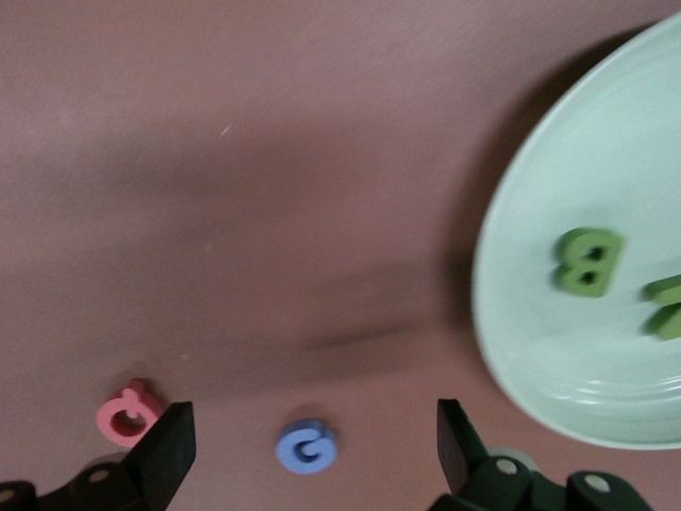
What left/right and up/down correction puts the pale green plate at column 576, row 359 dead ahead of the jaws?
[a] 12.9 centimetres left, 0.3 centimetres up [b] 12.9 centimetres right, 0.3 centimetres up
[b]
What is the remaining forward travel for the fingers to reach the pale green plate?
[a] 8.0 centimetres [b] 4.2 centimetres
[b]
